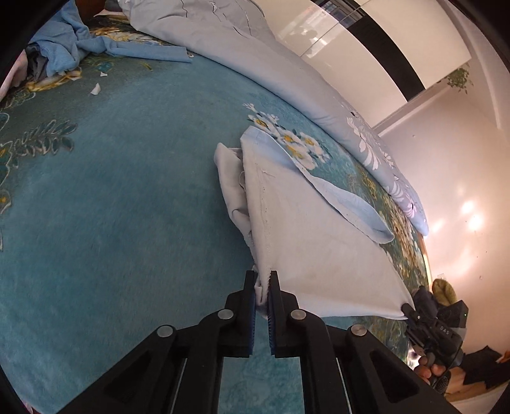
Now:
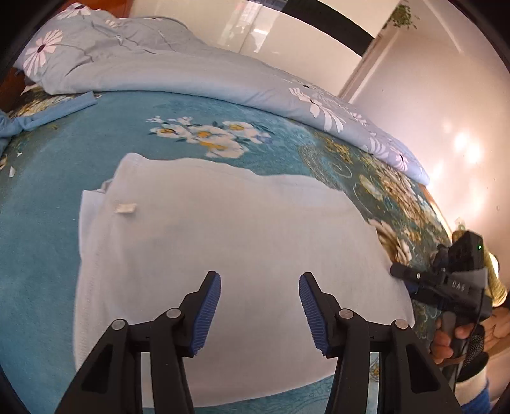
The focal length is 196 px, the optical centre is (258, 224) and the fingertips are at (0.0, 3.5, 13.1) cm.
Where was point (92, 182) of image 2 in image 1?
[206, 144]
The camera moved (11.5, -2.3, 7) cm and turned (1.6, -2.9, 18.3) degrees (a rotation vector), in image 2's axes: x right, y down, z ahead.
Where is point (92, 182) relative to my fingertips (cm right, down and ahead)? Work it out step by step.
Same point in image 1: (206, 144)
Lens distortion: too large to triangulate
Estimated depth ≈ 16.5 cm
Right of the camera ≈ -19.6 cm
Down from the camera ≈ -4.9 cm
From the fingertips = (right, down, depth) − fingertips = (-19.6, -4.9, 16.5) − (0.0, 3.5, 13.1) = (-19.6, -8.4, 3.4) cm
Would the fingertips close on that exact spot? no
